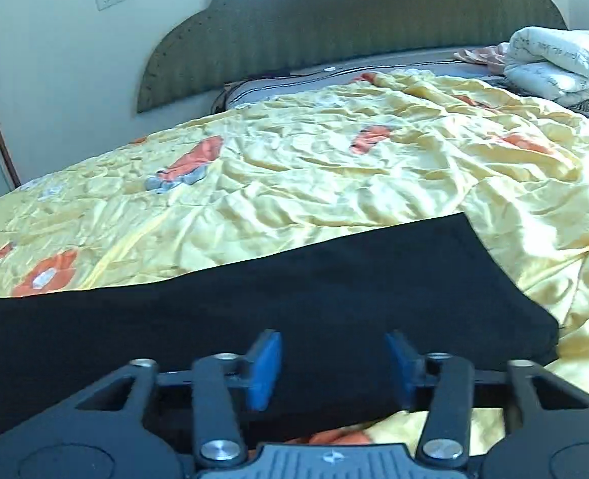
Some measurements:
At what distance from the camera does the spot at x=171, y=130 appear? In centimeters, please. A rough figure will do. 79
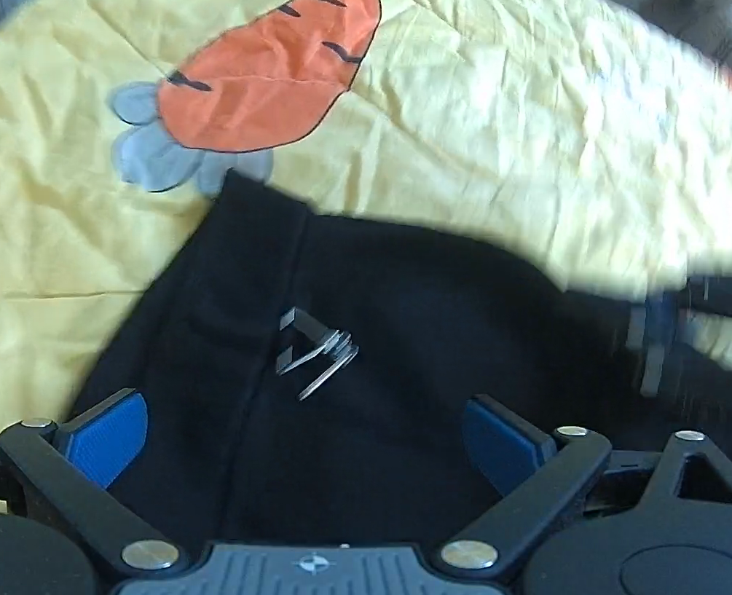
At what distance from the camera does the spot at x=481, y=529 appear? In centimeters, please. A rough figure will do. 7
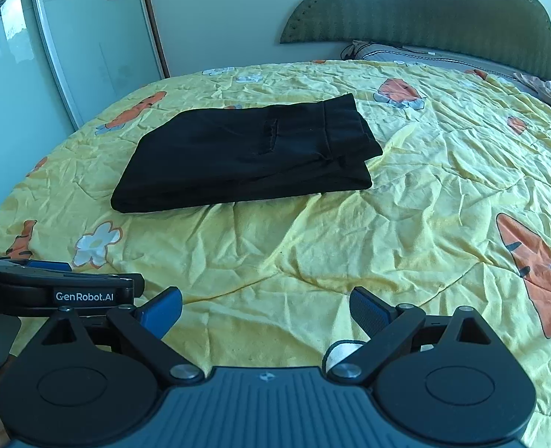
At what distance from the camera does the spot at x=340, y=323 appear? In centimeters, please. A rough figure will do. 16
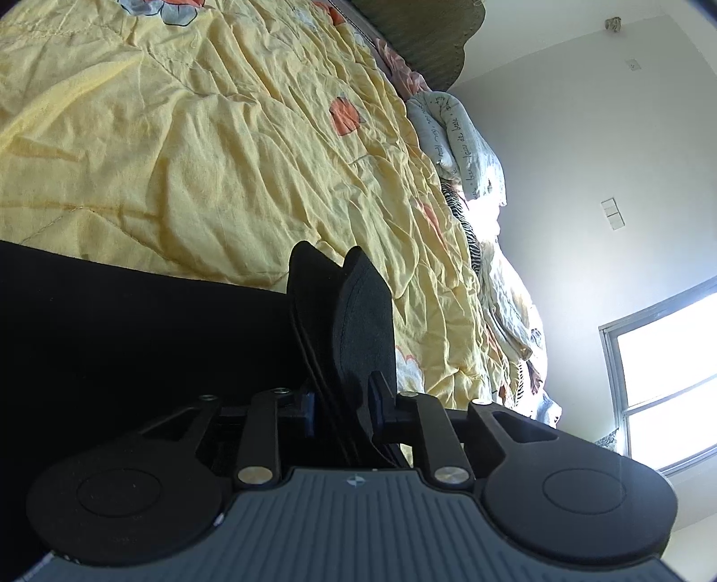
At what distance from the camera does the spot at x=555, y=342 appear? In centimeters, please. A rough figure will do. 165
